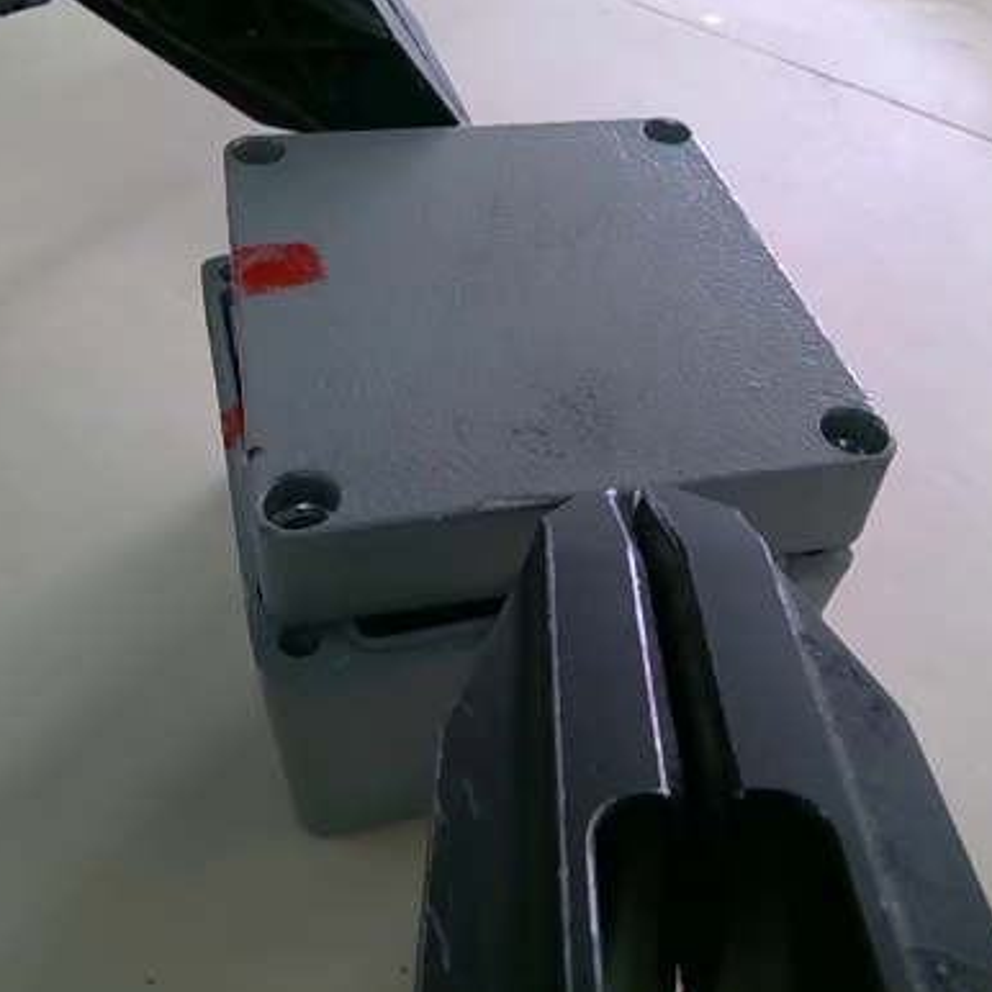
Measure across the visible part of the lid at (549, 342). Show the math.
Physical span ~ 7.1 cm
Opposite edges: (236, 387), (804, 306)
Apparent span = sqrt((804 - 236)**2 + (387 - 306)**2) = 574 px
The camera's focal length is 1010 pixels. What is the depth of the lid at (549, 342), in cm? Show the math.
Depth = focal length * physical span / apparent span = 1010 * 7.1 / 574 = 12.5 cm
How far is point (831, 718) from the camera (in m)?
0.07
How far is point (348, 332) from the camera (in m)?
0.12
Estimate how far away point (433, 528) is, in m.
0.10
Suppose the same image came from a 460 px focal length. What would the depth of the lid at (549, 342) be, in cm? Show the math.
Depth = focal length * physical span / apparent span = 460 * 7.1 / 574 = 5.7 cm
